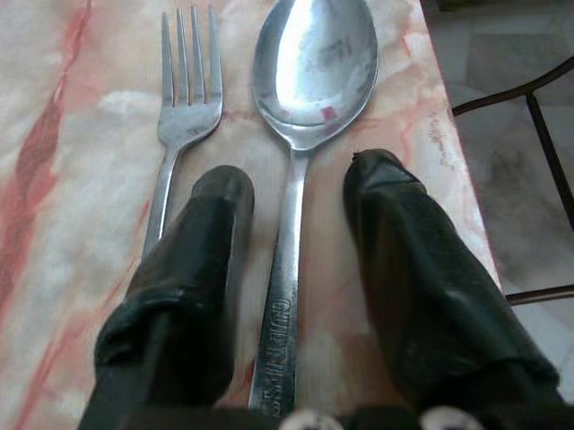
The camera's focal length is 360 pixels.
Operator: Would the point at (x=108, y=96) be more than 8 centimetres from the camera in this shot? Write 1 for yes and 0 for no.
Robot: 1
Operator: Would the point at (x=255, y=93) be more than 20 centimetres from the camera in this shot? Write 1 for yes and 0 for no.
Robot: 0
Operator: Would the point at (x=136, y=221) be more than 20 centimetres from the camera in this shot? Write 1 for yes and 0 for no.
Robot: 0
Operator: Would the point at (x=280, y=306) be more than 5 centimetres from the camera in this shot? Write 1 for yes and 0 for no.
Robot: 1
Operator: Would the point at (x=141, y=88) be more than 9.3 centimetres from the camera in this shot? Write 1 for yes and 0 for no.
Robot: 1
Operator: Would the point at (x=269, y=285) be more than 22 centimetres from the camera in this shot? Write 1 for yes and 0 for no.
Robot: 0
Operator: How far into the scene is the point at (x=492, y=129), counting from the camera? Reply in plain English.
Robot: It's roughly 83.6 centimetres from the lens.
